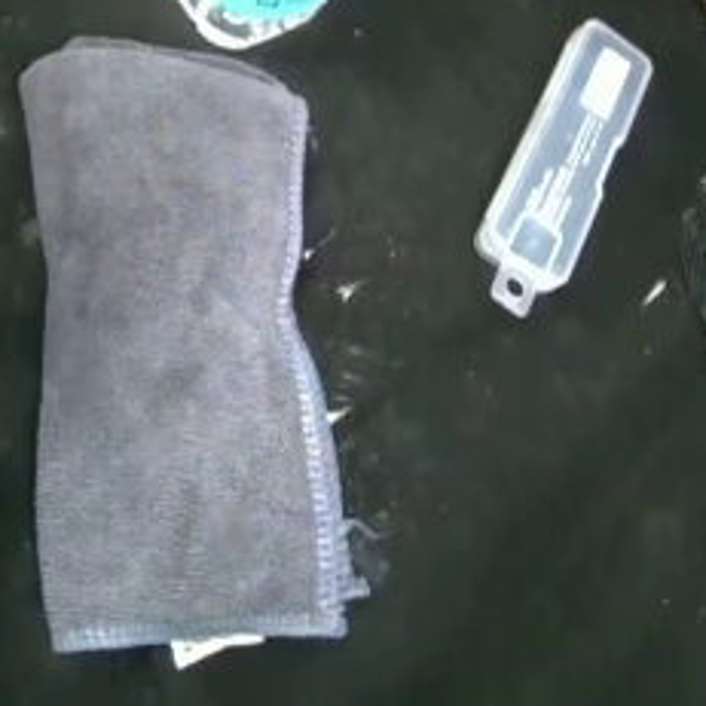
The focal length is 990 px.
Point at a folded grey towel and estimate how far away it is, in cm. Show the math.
Pixel: (181, 346)
Endpoints: (169, 51), (205, 639)
Size in pixels = sqrt((205 - 169)^2 + (639 - 51)^2) = 589 px
Physical size ≈ 17.3 cm
Distance from the camera = focal length * physical size / size in pixels = 990 * 17.3 / 589 = 29.1 cm
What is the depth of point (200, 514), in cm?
27.6
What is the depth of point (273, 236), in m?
0.311
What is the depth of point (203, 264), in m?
0.297
